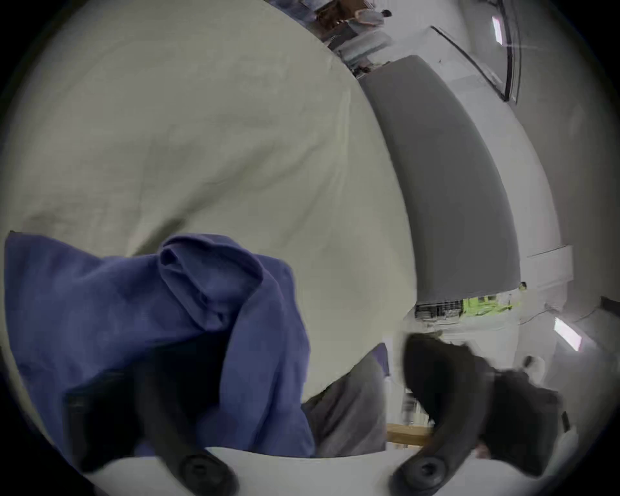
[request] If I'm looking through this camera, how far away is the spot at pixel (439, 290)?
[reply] about 25.4 inches
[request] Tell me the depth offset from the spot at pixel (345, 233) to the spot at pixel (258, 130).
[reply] about -4.7 inches
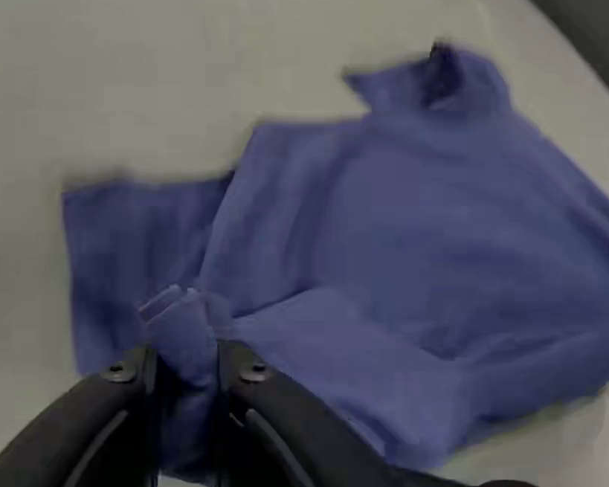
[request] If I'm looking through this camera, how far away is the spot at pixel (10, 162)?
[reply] about 8.1 inches
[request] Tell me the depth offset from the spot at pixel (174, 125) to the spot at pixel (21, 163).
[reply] about -2.4 inches
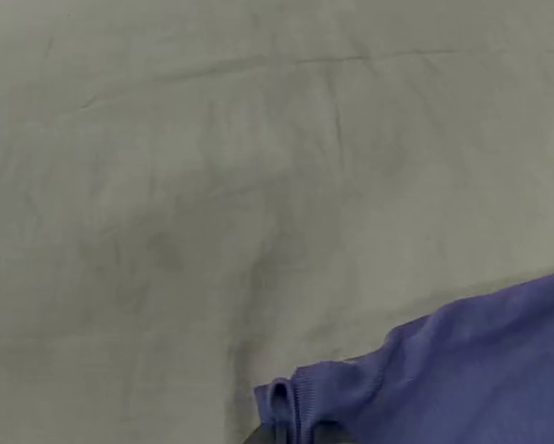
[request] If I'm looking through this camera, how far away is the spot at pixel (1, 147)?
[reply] about 9.5 inches
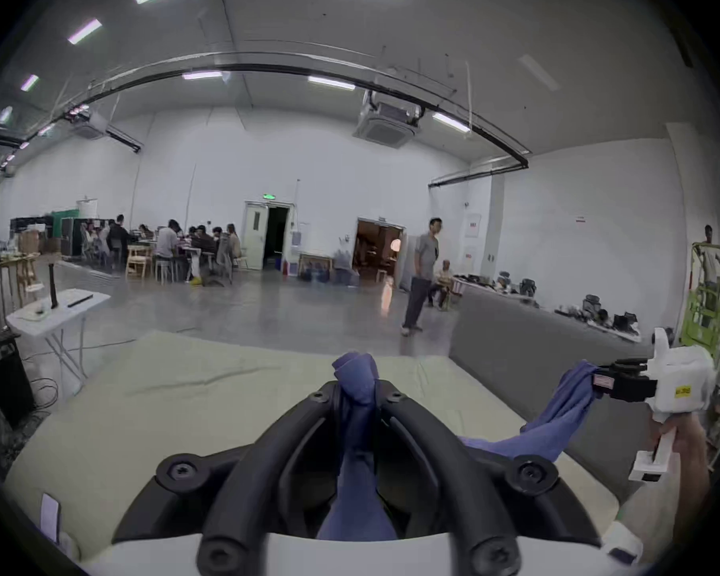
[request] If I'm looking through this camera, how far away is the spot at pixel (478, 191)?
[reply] about 275.9 inches
